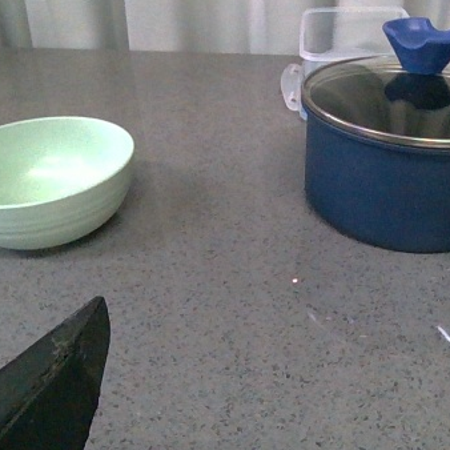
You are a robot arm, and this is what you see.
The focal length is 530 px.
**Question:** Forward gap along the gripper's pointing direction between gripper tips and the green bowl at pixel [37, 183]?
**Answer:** About 11.6 inches along the axis.

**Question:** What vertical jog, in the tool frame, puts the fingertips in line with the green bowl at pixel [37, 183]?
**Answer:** It's 5.3 inches down.

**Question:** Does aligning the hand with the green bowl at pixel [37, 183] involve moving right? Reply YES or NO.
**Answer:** NO

